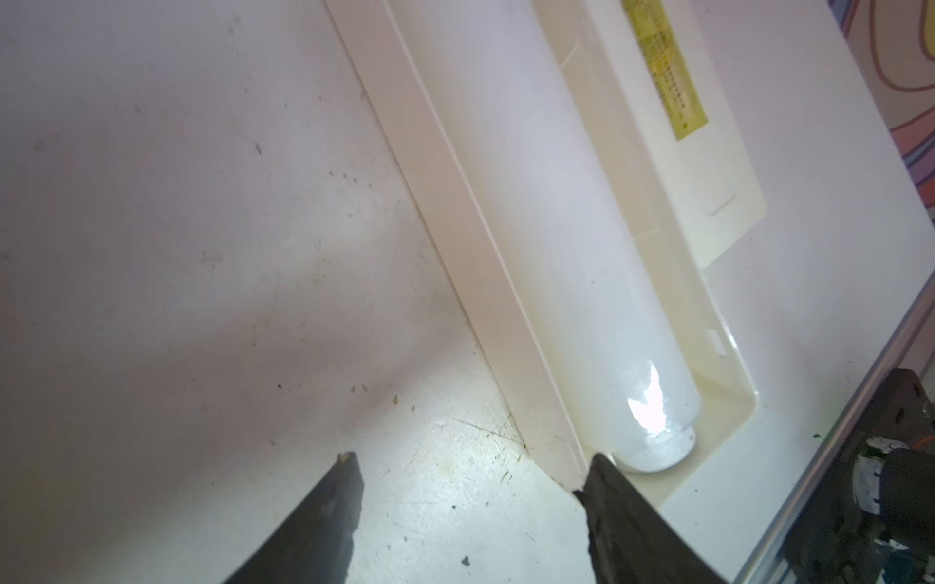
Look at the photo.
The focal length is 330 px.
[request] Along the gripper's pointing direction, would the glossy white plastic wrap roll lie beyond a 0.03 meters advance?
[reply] Yes.
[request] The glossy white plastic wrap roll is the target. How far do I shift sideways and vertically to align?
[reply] About 0.004 meters to the right and 0.106 meters up.
